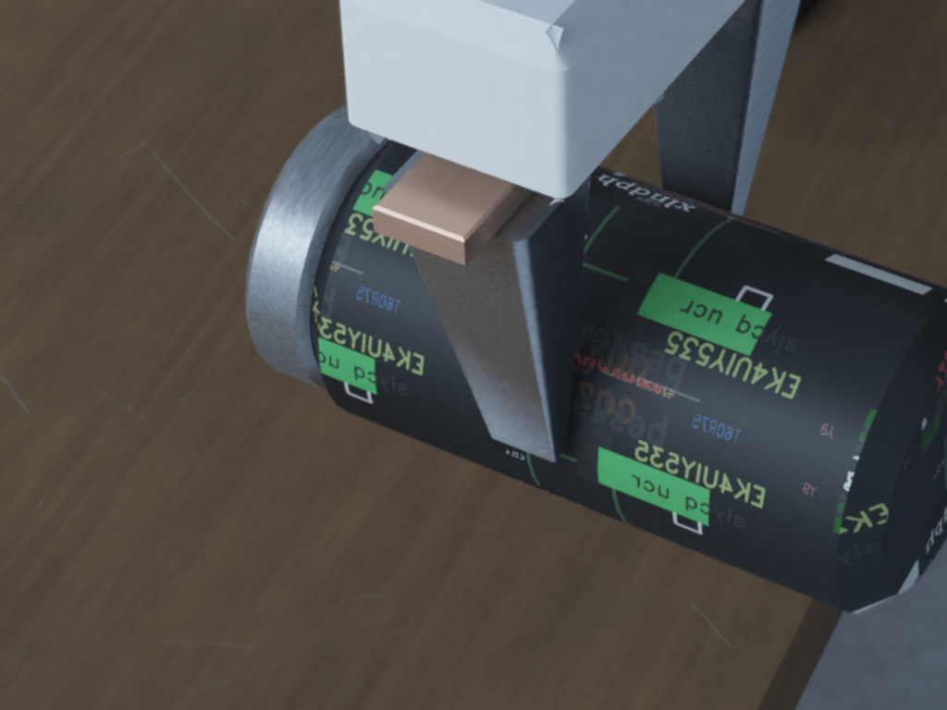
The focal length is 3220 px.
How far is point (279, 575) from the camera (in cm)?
84.3
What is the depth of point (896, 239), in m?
0.928
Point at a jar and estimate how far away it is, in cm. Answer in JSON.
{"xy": [678, 373], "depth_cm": 57.9}
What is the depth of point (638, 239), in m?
0.593
